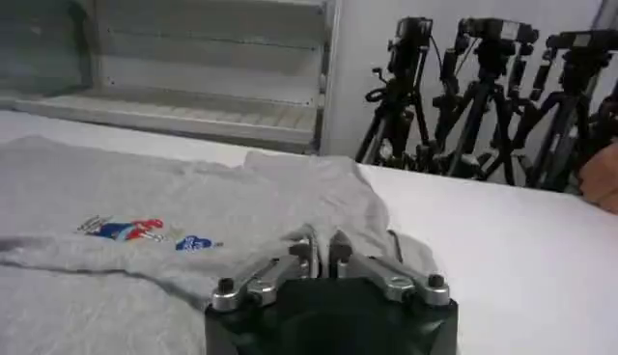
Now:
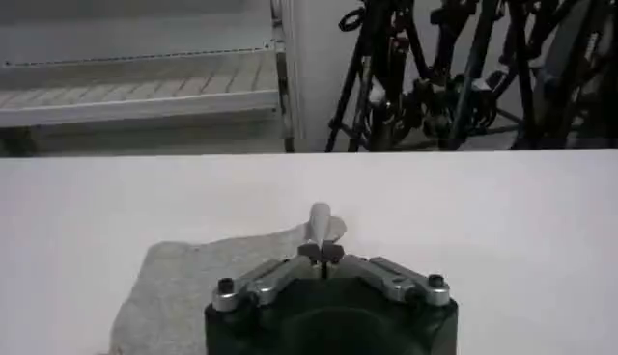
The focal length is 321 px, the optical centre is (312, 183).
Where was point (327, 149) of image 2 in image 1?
hidden
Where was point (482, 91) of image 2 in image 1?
[471, 165]
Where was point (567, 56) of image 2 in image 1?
[541, 150]
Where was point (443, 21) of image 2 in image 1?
[442, 105]
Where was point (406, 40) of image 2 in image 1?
[411, 112]
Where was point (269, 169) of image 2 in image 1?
[307, 161]
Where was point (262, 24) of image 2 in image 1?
[307, 87]
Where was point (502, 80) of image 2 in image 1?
[492, 161]
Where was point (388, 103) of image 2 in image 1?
[393, 157]
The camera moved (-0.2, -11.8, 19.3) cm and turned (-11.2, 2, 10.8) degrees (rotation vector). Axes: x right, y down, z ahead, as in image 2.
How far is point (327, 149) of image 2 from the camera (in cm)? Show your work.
Match in image 1: hidden, so can't triangulate
Depth by eye ≈ 120.0 cm
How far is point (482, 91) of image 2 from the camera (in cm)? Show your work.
Match in image 1: (471, 165)
Lens distortion: small
Corrected for the turn = (471, 165) rotated by (11.2, -2, -10.8) degrees = (451, 72)
Parallax in x = 451 - 482 = -31 px
Pixels from centre = 451 - 312 = 139 px
Depth = (focal length · move right - pixels from centre · move ahead) / parallax = (321 · (-0.2) - 139 · 19.3) / (-31) = (-64.2 - 2682.7) / (-31) = -2746.9 / (-31) = 88.6 cm
